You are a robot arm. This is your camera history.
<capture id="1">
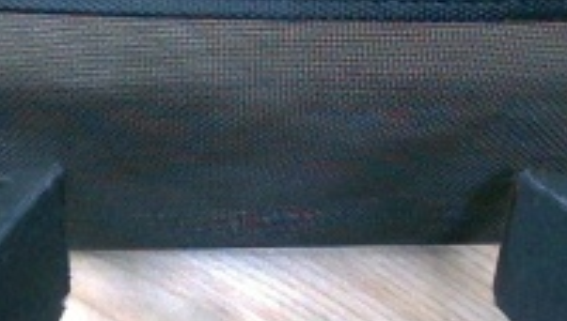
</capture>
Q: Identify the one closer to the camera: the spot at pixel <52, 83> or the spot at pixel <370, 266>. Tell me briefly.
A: The spot at pixel <52, 83>, by the look of it.
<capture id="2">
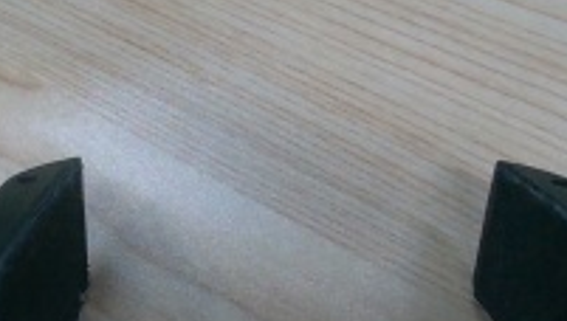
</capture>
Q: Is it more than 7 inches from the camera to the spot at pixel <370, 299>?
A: No
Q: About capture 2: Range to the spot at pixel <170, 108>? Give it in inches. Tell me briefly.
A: 4.8 inches.
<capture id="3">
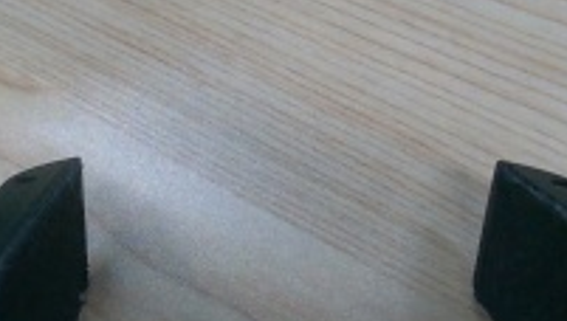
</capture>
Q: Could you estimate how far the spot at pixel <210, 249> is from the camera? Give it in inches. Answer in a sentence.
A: I'd estimate 4.2 inches.
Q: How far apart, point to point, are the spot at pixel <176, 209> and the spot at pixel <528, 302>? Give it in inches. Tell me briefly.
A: About 2.3 inches, straight-line.
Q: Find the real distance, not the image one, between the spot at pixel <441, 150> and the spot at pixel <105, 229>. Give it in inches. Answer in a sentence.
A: I get 2.6 inches.
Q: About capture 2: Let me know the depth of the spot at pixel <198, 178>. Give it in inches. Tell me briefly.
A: Depth: 4.5 inches.
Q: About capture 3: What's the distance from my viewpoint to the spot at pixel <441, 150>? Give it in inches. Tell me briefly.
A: 4.8 inches.
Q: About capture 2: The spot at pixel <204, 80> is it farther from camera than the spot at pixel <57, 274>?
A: Yes
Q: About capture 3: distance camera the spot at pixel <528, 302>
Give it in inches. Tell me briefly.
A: Depth: 3.3 inches.
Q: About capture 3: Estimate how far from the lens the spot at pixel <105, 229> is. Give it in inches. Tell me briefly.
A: Maybe 4.2 inches.
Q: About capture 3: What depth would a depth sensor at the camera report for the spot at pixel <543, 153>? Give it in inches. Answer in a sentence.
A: I'd say 4.8 inches.
